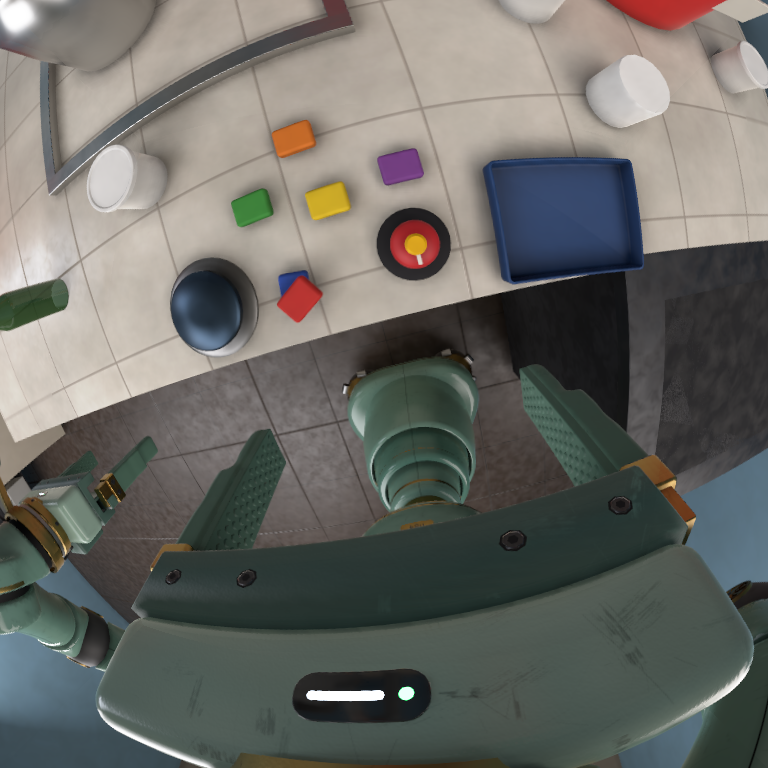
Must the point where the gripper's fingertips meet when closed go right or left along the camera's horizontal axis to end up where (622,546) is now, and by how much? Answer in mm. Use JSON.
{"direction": "right", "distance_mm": 33}

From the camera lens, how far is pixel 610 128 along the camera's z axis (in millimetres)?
350

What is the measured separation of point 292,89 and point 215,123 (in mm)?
119

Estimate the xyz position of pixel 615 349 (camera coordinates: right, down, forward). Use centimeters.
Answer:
(42.4, -6.3, 55.8)

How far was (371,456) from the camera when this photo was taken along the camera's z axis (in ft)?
3.20

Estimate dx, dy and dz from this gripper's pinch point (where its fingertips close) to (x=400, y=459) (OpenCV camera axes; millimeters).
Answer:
(36, 171, 716)

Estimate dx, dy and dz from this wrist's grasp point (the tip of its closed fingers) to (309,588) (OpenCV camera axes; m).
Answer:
(-0.018, 0.021, -0.097)

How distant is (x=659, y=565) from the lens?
3.7cm

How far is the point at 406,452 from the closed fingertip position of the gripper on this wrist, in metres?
0.74

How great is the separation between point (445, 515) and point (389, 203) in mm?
511

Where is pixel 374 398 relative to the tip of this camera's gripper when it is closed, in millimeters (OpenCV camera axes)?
(-37, 33, 1031)

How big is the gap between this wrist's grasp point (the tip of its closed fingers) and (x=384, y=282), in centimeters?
34.1

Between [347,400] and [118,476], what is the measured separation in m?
1.25

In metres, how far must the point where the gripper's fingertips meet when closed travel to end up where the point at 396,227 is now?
0.34

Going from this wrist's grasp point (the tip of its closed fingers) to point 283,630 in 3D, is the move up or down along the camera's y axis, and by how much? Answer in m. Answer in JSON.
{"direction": "down", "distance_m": 0.026}

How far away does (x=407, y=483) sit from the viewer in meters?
0.82

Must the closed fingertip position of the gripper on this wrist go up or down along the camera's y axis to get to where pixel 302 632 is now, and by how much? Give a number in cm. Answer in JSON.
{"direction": "down", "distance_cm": 2.5}

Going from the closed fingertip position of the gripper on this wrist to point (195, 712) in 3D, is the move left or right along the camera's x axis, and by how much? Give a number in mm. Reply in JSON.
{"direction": "left", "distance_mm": 33}

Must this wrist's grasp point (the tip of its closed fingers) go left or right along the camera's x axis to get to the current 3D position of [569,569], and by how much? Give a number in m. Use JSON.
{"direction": "right", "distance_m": 0.023}

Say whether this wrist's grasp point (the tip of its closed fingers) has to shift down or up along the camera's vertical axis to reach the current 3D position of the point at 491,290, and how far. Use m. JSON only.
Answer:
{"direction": "up", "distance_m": 0.142}
